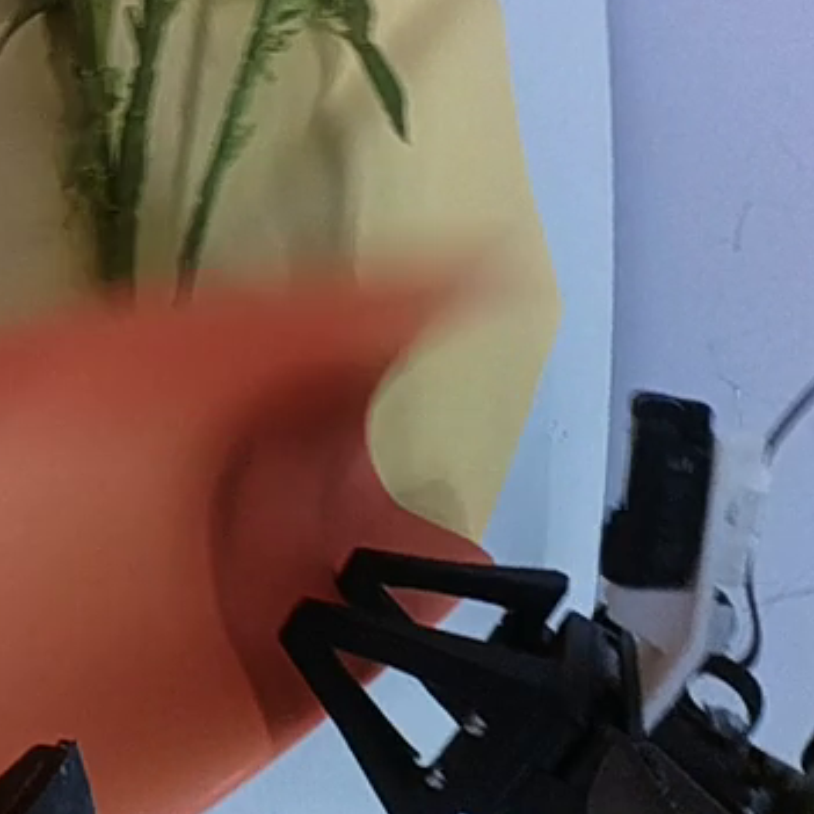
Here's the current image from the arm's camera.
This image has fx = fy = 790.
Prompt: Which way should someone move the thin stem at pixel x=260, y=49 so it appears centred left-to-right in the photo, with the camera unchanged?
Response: right

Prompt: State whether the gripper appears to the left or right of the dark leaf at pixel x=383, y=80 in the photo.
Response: left

